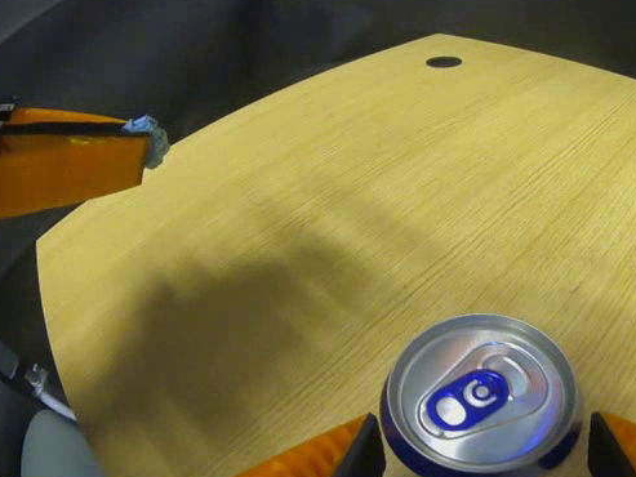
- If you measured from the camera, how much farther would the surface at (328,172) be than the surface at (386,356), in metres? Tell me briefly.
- Just about 0.144 m.
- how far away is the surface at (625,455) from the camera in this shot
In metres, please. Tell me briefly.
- Estimated at 0.082 m.
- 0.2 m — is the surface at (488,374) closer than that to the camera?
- Yes
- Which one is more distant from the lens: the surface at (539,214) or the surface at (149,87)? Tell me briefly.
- The surface at (149,87) lies farther out.
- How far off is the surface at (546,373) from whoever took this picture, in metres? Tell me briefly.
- Somewhere near 0.084 m.
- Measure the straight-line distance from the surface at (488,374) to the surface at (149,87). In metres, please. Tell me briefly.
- 0.883 m or so.
